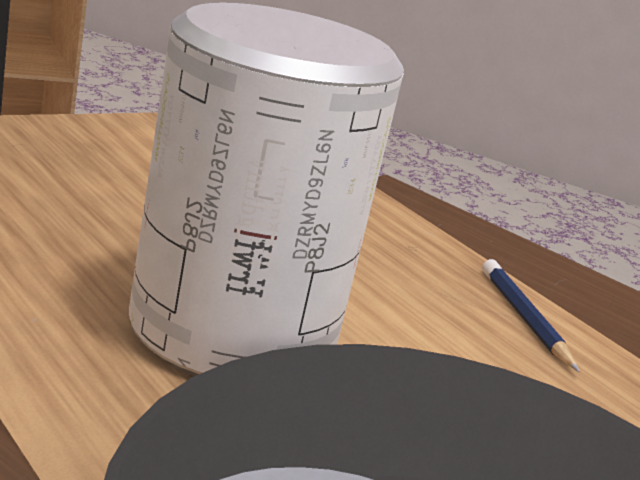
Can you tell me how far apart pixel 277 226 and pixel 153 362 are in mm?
68

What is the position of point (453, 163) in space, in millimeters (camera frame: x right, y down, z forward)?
(472, -270, 3604)

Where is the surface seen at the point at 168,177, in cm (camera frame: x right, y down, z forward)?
(-4.7, -1.9, 31.4)

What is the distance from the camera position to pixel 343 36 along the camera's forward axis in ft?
1.078

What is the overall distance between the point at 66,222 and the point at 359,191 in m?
0.154

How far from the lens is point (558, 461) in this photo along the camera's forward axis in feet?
1.008

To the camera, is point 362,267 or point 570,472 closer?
point 570,472

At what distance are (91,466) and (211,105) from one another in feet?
0.352

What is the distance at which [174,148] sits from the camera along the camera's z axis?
30.9 cm

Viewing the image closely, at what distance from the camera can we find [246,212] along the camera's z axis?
0.995ft

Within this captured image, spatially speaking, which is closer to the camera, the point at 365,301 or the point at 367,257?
the point at 365,301

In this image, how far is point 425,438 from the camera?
0.310m

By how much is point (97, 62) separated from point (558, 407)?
145.64 inches

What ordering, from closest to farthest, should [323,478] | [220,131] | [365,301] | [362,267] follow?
[323,478] < [220,131] < [365,301] < [362,267]

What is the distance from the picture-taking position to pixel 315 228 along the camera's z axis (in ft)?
1.019

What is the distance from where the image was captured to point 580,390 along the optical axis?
1.239ft

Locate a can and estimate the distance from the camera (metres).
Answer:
(258,182), 0.299 metres

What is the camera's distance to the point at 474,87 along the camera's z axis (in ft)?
12.088
